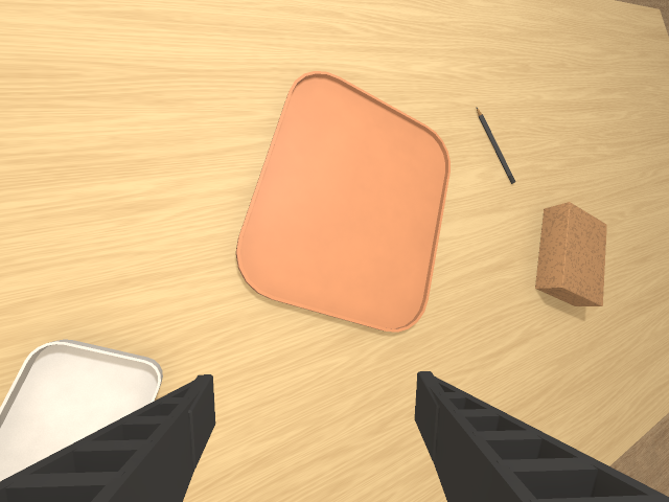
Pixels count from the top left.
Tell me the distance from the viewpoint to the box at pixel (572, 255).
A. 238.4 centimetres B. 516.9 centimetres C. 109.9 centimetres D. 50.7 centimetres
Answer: D. 50.7 centimetres
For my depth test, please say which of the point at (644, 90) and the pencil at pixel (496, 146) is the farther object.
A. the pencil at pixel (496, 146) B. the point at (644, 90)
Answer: B. the point at (644, 90)
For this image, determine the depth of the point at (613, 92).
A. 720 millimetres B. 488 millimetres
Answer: A. 720 millimetres
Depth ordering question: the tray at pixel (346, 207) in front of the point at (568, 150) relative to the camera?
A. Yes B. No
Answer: A. Yes
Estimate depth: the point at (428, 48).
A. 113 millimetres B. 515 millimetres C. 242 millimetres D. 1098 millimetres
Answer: B. 515 millimetres
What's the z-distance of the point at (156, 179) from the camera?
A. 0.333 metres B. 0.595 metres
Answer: A. 0.333 metres
